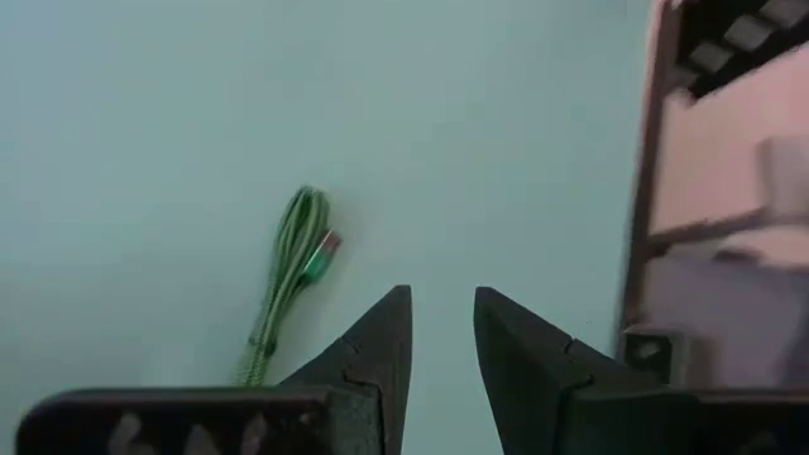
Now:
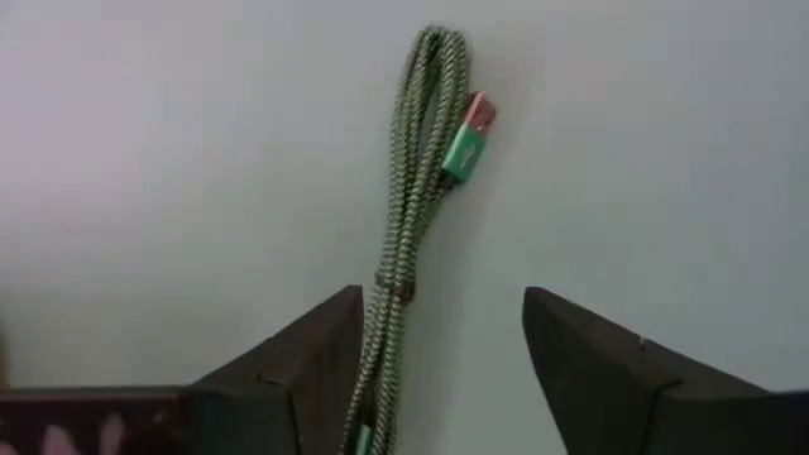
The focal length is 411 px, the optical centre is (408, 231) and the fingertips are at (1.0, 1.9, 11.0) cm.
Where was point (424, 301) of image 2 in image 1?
[279, 357]
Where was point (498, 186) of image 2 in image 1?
[337, 287]
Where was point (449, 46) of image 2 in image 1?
[316, 201]
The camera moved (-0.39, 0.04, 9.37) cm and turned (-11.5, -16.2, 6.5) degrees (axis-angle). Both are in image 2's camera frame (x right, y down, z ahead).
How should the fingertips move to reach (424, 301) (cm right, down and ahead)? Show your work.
In image 1: (279, 357)
Lens distortion: small
Without the rotation = (279, 357) rotated by (11.5, 16.2, -6.5) degrees = (411, 274)
Shift in y = 274 − 301 = -27 px
Pixels from centre = 274 − 231 = 43 px
Depth = (focal length × move down − pixels from centre × move ahead) ÷ shift = (411 × 0.04 − 43 × 9.37) ÷ (-27) = (16.44 − 402.91) ÷ (-27) = -386.47 ÷ (-27) = 14.3 cm
Right of the camera = (x − centre x) × depth ÷ focal length = (424 − 408) × 14.3 ÷ 411 = 0.6 cm
Down from the camera = (y − centre y) × depth ÷ focal length = (301 − 231) × 14.3 ÷ 411 = 2.4 cm
Offset = (right, down, depth) − fingertips = (0.6, 2.4, 14.3) − (1.0, 1.9, 11.0) = (-0.4, 0.5, 3.3) cm
Would closing now pinch that exact spot? no
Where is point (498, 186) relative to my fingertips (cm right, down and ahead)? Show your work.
In image 1: (337, 287)
Lens distortion: small
Without the rotation = (337, 287) rotated by (11.5, 16.2, -6.5) degrees = (456, 205)
Shift in x = 456 − 498 = -42 px
Pixels from centre = 456 − 408 = 48 px
Depth = (focal length × move right − pixels from centre × move ahead) ÷ shift = (411 × (-0.39) − 48 × 9.37) ÷ (-42) = (-160.29 − 449.76) ÷ (-42) = -610.05 ÷ (-42) = 14.5 cm
Right of the camera = (x − centre x) × depth ÷ focal length = (498 − 408) × 14.5 ÷ 411 = 3.2 cm
Down from the camera = (y − centre y) × depth ÷ focal length = (186 − 231) × 14.5 ÷ 411 = -1.6 cm
Offset = (right, down, depth) − fingertips = (3.2, -1.6, 14.5) − (1.0, 1.9, 11.0) = (2.2, -3.5, 3.5) cm
Would closing now pinch that exact spot? no
